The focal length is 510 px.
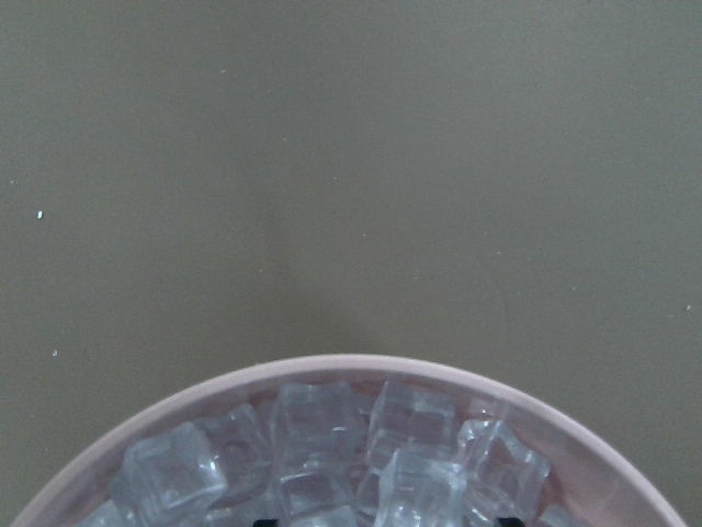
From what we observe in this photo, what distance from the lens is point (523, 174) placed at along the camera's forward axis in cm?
22.9

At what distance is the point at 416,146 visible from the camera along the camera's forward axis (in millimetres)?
228

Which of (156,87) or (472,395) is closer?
(472,395)

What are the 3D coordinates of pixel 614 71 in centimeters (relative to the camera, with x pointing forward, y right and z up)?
(23.5, 12.2, 9.0)

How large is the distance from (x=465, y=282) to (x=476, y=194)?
0.040 metres

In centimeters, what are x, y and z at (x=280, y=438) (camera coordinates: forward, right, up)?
(15.0, -2.1, -5.1)

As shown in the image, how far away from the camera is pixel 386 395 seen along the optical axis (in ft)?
0.507

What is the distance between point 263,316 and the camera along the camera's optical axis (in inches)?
8.62

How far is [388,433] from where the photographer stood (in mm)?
153

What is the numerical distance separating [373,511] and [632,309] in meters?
0.148

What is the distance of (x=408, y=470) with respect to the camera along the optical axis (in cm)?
15.1

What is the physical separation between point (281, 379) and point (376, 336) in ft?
0.257

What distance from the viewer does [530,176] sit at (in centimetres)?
22.9

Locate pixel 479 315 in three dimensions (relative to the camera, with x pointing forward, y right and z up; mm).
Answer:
(222, 56, -21)

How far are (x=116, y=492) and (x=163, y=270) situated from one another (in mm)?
108

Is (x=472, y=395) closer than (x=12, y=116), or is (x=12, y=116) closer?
(x=472, y=395)

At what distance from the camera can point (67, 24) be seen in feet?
0.751

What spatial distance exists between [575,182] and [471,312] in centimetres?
7.5

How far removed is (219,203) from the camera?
22.3cm

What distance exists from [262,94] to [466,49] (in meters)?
0.095

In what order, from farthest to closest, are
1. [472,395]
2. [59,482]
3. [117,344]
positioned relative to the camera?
[117,344] → [472,395] → [59,482]

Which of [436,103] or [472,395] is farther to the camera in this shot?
[436,103]

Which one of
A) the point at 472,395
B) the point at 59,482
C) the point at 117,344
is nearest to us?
the point at 59,482
